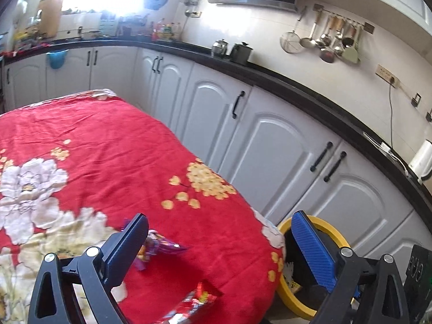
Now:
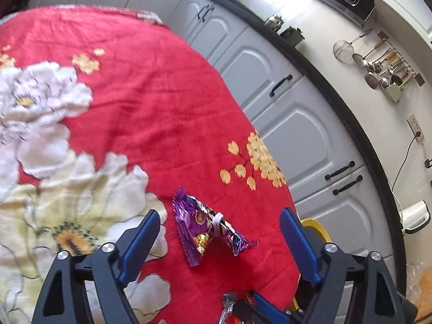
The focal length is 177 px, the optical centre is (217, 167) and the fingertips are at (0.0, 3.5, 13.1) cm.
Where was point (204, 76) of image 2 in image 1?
[147, 131]
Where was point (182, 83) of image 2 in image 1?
[129, 144]
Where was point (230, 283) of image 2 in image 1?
[177, 283]
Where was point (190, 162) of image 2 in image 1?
[137, 201]
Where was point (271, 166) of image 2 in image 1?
[213, 183]
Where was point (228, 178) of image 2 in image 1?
[171, 205]
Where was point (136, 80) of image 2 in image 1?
[94, 155]
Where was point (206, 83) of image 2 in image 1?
[149, 137]
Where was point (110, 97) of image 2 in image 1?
[78, 173]
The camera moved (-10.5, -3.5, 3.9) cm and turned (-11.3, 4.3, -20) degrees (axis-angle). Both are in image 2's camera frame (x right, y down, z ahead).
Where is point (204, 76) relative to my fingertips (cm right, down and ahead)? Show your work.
In image 1: (147, 131)
Lens distortion: too large to triangulate
Estimated depth: about 27.8 cm
Right of the camera: about -2.2 cm
Down from the camera: about -15.9 cm
Offset = (right, down, depth) - fingertips = (-2.2, -15.9, 27.8) - (0.0, 3.5, 13.1) = (-2.2, -19.4, 14.7) cm
Between the fingers? no
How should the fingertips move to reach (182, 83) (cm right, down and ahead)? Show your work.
In image 1: (129, 144)
Lens distortion: too large to triangulate
Estimated depth: about 23.7 cm
Right of the camera: about -5.2 cm
Down from the camera: about -12.5 cm
Offset = (right, down, depth) - fingertips = (-5.2, -12.5, 23.7) - (0.0, 3.5, 13.1) = (-5.2, -16.0, 10.6) cm
Between the fingers? no
